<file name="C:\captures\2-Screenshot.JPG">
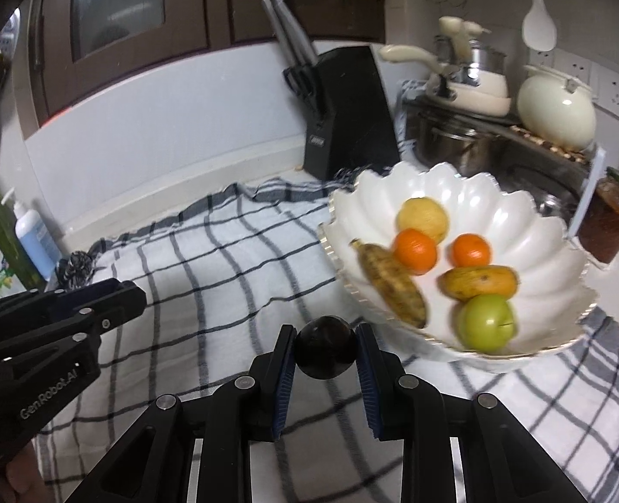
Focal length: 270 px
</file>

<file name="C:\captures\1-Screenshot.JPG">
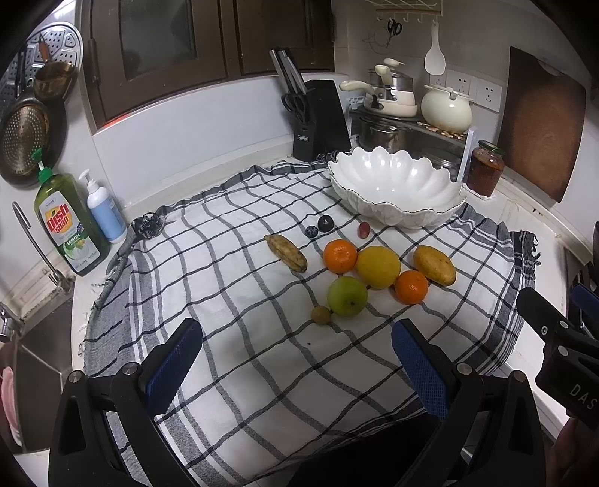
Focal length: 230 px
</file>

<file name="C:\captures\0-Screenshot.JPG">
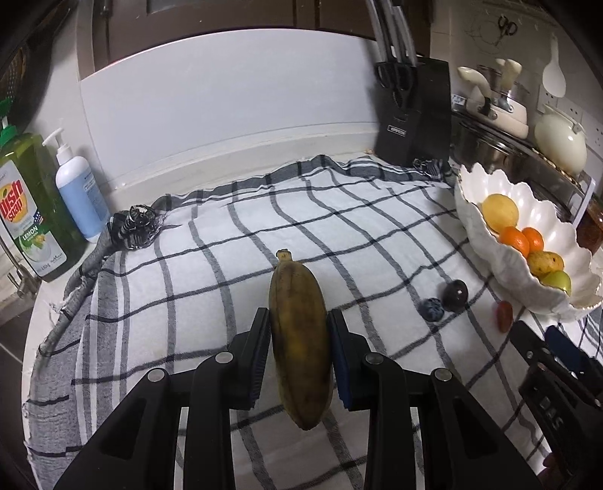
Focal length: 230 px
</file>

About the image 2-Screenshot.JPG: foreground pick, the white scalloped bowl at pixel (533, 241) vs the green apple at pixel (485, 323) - The green apple.
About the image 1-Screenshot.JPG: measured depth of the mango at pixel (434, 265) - 28.7 centimeters.
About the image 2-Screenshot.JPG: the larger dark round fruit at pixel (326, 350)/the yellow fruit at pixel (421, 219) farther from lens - The yellow fruit.
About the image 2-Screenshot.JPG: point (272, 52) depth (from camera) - 36.5 centimeters.
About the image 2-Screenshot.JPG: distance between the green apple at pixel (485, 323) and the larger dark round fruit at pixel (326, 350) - 13.4 centimeters.
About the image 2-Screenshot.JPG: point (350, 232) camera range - 27.3 centimeters.
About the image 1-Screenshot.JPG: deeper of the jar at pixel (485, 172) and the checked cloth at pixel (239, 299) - The jar.
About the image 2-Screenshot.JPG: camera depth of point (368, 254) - 23.3 centimeters.
